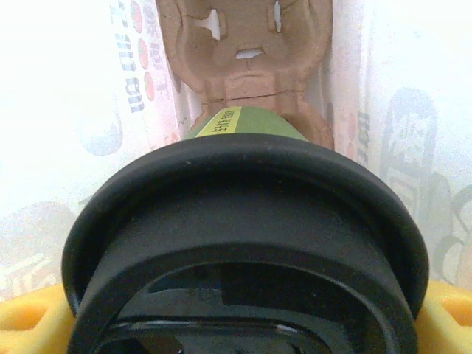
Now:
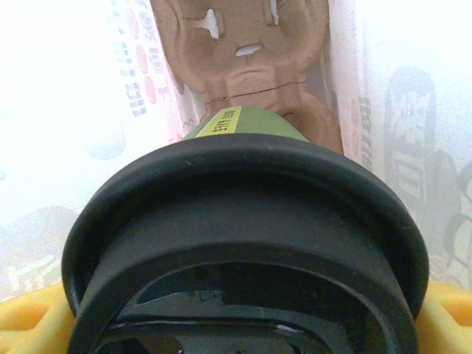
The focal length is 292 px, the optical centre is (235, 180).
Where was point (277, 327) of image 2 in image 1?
moved
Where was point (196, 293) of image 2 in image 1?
moved
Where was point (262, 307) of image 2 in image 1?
moved
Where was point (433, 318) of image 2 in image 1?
on the gripper
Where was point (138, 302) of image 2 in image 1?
on the gripper
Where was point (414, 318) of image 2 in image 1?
on the gripper
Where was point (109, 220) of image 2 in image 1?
on the gripper
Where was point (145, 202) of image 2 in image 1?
on the gripper
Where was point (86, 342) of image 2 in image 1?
on the gripper
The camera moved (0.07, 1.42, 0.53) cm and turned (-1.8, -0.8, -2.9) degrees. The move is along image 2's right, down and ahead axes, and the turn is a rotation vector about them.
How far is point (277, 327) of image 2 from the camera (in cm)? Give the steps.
Same point in image 1: it moved, so can't triangulate
Depth by eye ≈ 6.8 cm
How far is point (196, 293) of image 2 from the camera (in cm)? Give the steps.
Same point in image 1: it moved, so can't triangulate
Depth by eye ≈ 6.7 cm
